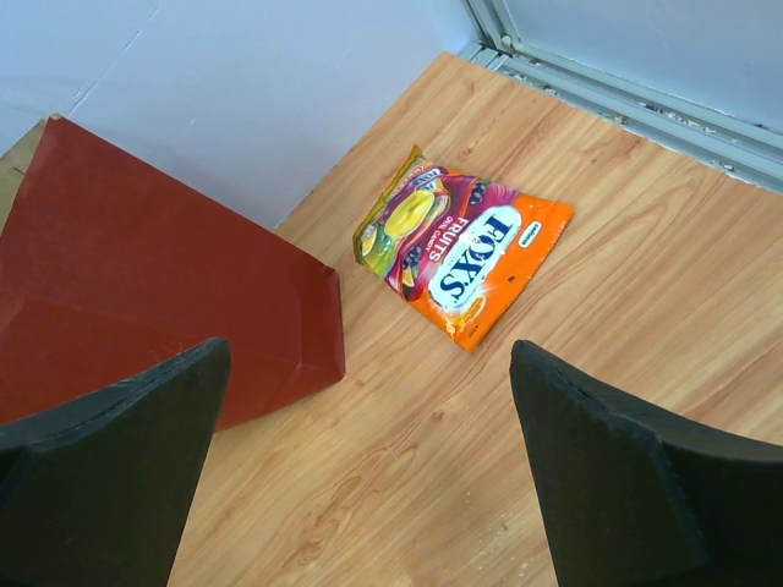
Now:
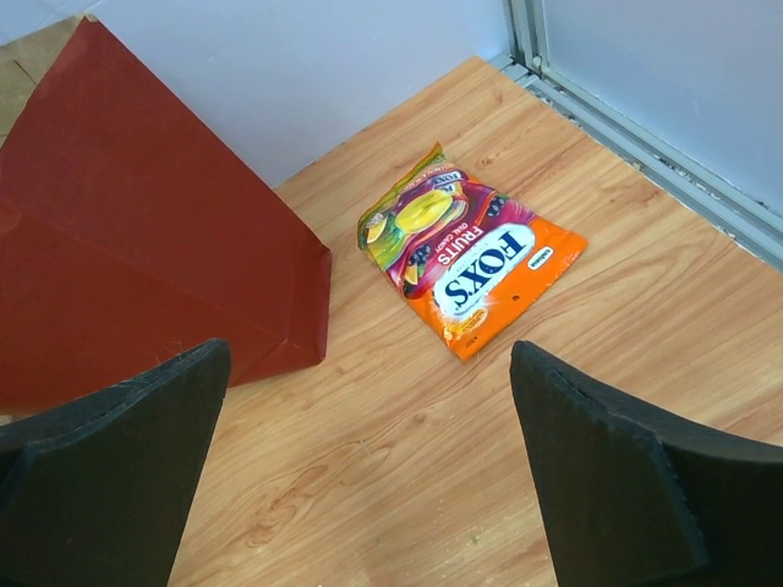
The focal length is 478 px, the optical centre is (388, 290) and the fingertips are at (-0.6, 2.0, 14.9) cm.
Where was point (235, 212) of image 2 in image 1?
[226, 254]
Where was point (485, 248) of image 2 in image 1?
[472, 237]
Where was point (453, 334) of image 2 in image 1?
[455, 327]
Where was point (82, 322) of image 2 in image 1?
[101, 380]
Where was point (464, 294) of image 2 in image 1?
[460, 285]
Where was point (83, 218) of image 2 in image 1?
[80, 290]
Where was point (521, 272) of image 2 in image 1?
[513, 252]
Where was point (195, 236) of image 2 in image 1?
[190, 285]
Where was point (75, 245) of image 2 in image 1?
[77, 314]
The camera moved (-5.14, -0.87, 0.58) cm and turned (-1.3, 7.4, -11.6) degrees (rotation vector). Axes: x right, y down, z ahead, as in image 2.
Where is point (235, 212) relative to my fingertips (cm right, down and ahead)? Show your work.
Same point in image 1: (226, 254)
Lens distortion: small
Without the rotation = (226, 254) rotated by (1.3, -7.4, 11.6) degrees = (166, 201)
Disparity in x = 166 - 235 = -69 px
Pixels from centre = 166 - 388 = -222 px
Depth = (focal length * move right - pixels from centre * move ahead) / disparity = (478 * (-5.14) - (-222) * 0.58) / (-69) = (-2456.92 - (-128.76)) / (-69) = -2328.16 / (-69) = 33.7 cm
Right of the camera = (x - centre x) * depth / focal length = (235 - 388) * 33.7 / 478 = -10.8 cm
Down from the camera = (y - centre y) * depth / focal length = (212 - 290) * 33.7 / 478 = -5.5 cm
From the fingertips = (right, down, depth) - fingertips = (-10.8, -5.5, 33.7) - (-0.6, 2.0, 14.9) = (-10.2, -7.5, 18.8) cm
Between the fingers? no
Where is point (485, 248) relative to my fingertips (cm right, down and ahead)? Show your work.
Same point in image 1: (472, 237)
Lens distortion: small
Without the rotation = (472, 237) rotated by (1.3, -7.4, 11.6) degrees = (420, 239)
Disparity in x = 420 - 485 = -65 px
Pixels from centre = 420 - 388 = 32 px
Depth = (focal length * move right - pixels from centre * move ahead) / disparity = (478 * (-5.14) - 32 * 0.58) / (-65) = (-2456.92 - 18.56) / (-65) = -2475.48 / (-65) = 38.1 cm
Right of the camera = (x - centre x) * depth / focal length = (485 - 388) * 38.1 / 478 = 7.7 cm
Down from the camera = (y - centre y) * depth / focal length = (248 - 290) * 38.1 / 478 = -3.3 cm
From the fingertips = (right, down, depth) - fingertips = (7.7, -3.3, 38.1) - (-0.6, 2.0, 14.9) = (8.3, -5.3, 23.2) cm
Between the fingers? no
